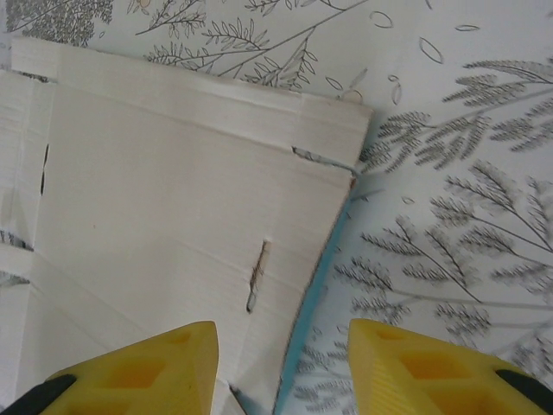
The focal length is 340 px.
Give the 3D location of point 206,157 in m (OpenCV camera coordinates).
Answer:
(-0.039, -0.027, 0.183)

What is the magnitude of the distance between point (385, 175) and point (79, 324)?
0.237 m

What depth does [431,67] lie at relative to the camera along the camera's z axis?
0.131 metres

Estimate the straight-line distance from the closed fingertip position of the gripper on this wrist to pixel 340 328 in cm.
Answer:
6.8

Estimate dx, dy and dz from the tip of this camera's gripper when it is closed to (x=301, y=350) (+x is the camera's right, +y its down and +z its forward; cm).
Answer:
(1.0, 3.4, 6.9)

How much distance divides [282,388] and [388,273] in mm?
81

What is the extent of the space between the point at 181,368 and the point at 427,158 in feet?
0.377

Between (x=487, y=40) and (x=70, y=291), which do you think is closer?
(x=487, y=40)

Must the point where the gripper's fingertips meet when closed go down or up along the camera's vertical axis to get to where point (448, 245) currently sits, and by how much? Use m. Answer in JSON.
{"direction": "up", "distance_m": 0.021}

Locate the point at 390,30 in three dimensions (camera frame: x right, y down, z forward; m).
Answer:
(0.045, -0.072, 0.137)

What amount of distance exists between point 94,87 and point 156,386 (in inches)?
8.69

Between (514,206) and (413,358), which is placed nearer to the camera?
(413,358)

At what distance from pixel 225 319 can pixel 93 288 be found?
0.113m

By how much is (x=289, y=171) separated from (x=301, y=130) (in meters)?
0.020

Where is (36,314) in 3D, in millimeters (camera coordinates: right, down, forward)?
(-195, 86, 269)

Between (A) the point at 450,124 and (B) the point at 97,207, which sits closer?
(A) the point at 450,124

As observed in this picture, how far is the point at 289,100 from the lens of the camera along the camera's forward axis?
6.24 inches

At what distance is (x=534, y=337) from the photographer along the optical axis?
120 mm

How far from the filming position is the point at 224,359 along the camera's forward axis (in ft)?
0.603

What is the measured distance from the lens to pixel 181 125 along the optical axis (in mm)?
190

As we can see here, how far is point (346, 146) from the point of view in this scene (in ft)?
0.483

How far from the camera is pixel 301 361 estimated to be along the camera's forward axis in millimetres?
163

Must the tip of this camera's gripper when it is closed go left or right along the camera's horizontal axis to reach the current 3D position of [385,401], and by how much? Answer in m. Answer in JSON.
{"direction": "right", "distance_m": 0.020}

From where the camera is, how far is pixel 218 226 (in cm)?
18.1

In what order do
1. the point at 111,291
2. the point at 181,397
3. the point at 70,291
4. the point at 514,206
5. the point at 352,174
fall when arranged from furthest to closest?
the point at 70,291 → the point at 111,291 → the point at 352,174 → the point at 514,206 → the point at 181,397

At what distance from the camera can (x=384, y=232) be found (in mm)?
142

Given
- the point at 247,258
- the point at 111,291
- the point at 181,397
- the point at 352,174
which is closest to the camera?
the point at 181,397
